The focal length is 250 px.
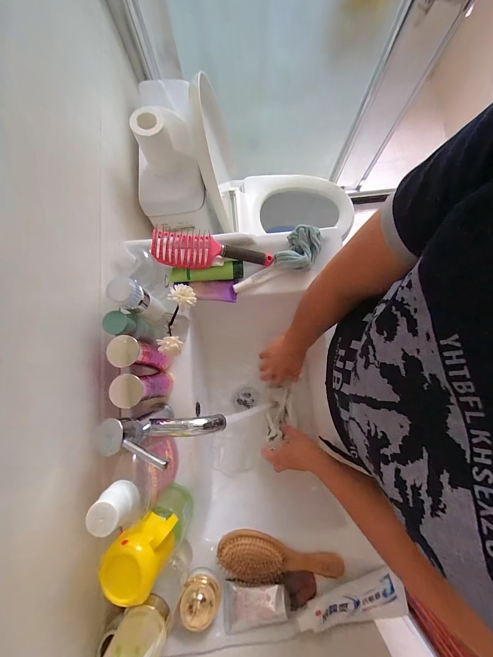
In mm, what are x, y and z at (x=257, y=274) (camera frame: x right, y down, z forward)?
(23, -114, 528)

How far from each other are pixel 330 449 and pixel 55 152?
1.13m

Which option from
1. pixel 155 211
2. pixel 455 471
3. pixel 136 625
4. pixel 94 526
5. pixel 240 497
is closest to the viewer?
pixel 455 471

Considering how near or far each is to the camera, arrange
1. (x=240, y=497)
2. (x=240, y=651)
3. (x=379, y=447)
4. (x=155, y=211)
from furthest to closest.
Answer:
1. (x=155, y=211)
2. (x=240, y=497)
3. (x=240, y=651)
4. (x=379, y=447)

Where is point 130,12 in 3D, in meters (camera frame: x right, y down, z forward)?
(-0.288, -0.785, 0.619)

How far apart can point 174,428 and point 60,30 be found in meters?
0.89

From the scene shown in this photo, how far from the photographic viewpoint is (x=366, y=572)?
42.9 centimetres

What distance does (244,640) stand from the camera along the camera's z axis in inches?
15.90

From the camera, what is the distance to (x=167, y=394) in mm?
499

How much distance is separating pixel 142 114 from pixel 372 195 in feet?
4.39

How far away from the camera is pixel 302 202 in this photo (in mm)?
1008

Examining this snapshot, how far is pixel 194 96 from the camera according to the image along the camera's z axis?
614 mm

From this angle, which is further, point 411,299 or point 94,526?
point 94,526

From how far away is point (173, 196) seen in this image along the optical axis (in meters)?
0.59

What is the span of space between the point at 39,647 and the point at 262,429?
17.65 inches

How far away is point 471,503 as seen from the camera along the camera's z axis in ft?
0.52

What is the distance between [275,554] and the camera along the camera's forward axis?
437mm

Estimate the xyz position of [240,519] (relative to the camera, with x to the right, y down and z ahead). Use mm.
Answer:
(-12, 382, 498)

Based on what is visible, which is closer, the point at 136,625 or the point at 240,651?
the point at 136,625

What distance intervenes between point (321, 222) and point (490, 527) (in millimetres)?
1065

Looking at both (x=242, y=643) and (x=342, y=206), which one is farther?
(x=342, y=206)

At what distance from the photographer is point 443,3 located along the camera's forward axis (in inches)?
29.59

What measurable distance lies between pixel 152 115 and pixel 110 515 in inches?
27.10
